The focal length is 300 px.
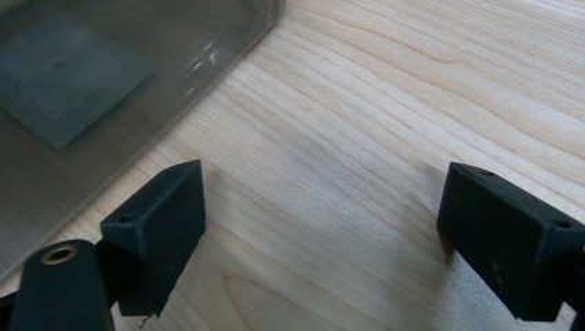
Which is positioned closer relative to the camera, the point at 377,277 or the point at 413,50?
the point at 377,277

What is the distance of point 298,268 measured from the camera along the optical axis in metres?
0.10

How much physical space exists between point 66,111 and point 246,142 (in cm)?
7.7

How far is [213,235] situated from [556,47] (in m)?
0.17

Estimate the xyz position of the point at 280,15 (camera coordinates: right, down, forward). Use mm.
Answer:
(-6, -76, 152)

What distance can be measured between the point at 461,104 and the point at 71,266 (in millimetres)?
139

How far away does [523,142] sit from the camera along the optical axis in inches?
4.55

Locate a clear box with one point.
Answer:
[83, 90]

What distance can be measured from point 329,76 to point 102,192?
100 millimetres

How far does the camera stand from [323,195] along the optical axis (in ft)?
0.35

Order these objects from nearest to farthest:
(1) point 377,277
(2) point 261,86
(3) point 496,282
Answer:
(3) point 496,282
(1) point 377,277
(2) point 261,86

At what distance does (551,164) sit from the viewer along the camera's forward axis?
0.11 m

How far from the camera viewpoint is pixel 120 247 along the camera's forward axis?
60 millimetres

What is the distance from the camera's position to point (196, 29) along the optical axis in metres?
0.15

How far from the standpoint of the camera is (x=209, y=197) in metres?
0.11

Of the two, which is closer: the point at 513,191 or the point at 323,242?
the point at 513,191

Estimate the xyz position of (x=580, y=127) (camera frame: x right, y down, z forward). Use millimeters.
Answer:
(115, -15, 119)

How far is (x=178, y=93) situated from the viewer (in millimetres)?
128
